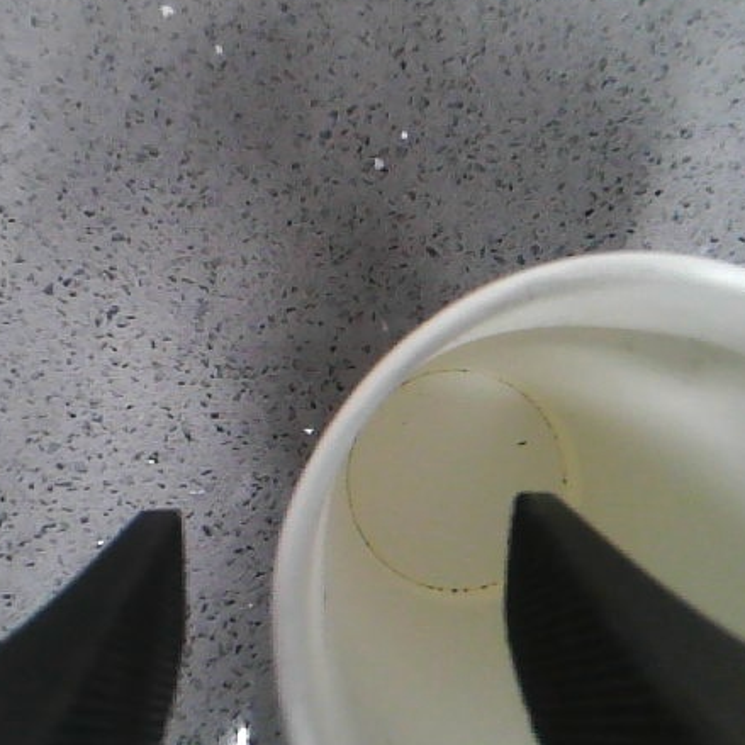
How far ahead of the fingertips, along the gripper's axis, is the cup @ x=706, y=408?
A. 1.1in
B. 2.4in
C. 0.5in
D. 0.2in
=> A. 1.1in
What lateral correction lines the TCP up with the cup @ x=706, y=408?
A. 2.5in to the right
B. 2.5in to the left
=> A. 2.5in to the right
